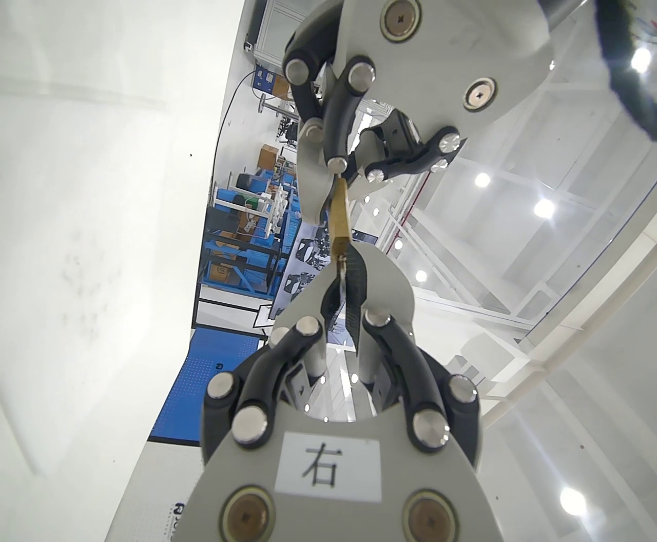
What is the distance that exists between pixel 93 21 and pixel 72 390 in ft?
0.95

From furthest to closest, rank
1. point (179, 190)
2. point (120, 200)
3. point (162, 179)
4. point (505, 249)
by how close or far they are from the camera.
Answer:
point (505, 249) > point (179, 190) > point (162, 179) > point (120, 200)

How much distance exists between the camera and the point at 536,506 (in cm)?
318.5

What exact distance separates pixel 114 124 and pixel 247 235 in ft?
8.90

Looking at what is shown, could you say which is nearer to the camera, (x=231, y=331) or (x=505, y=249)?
(x=231, y=331)

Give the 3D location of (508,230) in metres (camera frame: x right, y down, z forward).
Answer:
(3.387, -0.567, 4.607)

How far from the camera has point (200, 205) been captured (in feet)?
1.36

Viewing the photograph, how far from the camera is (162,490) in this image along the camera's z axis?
1.95 metres

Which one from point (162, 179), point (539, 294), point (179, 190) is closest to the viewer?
point (162, 179)

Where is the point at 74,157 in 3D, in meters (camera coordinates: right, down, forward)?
(-0.168, -0.067, 0.144)

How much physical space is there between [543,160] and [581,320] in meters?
2.94

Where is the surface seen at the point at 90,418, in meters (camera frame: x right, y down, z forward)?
(-0.264, 0.173, 0.238)

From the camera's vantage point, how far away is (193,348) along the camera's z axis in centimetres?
292.4

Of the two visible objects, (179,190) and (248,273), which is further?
(248,273)

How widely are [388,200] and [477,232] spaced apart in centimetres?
251.9

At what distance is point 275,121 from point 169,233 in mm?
5720

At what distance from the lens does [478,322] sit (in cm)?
343.1

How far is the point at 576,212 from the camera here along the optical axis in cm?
364.0

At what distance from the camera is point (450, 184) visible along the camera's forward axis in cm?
609.2

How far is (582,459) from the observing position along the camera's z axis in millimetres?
2827

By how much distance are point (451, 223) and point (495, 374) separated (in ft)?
12.17

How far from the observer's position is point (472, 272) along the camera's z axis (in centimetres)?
469.4

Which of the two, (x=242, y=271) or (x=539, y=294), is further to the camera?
(x=539, y=294)
